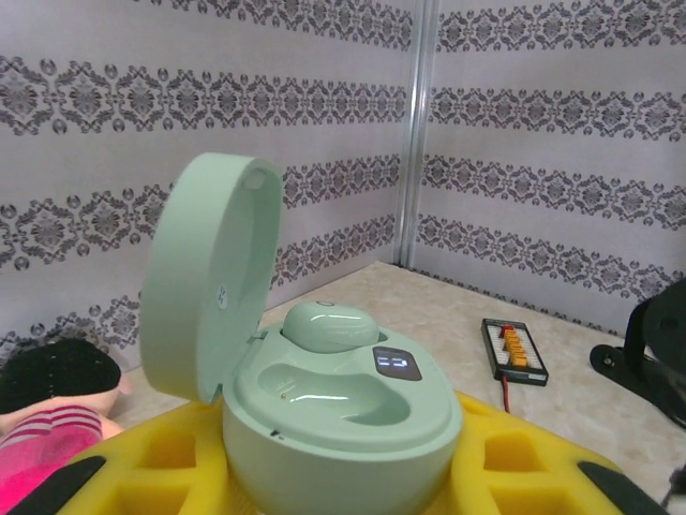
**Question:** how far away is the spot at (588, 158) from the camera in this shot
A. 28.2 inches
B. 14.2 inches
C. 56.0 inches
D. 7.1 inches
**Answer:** A

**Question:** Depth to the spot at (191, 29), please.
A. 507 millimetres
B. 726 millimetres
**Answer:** A

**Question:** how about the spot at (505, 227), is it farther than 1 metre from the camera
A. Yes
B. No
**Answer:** B

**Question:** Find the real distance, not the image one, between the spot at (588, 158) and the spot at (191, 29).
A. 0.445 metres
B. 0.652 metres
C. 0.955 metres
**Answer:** B

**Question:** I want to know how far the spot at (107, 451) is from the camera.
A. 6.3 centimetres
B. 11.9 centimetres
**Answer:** A

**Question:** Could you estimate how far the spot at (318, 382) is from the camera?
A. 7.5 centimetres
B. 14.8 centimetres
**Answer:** A

